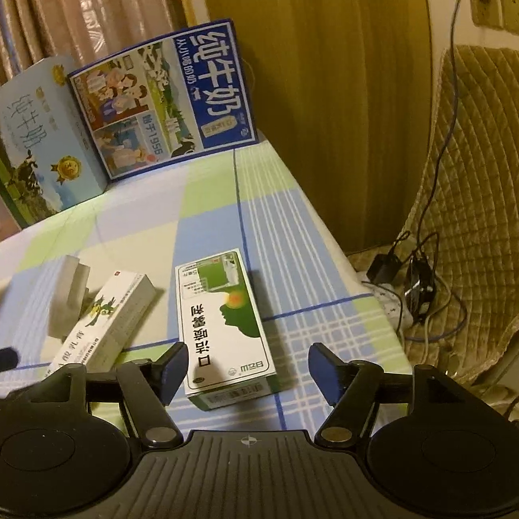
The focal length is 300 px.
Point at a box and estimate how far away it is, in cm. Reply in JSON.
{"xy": [232, 369], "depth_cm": 15.3}
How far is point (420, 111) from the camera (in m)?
0.564
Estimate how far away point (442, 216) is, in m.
0.570
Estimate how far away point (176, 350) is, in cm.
12.1
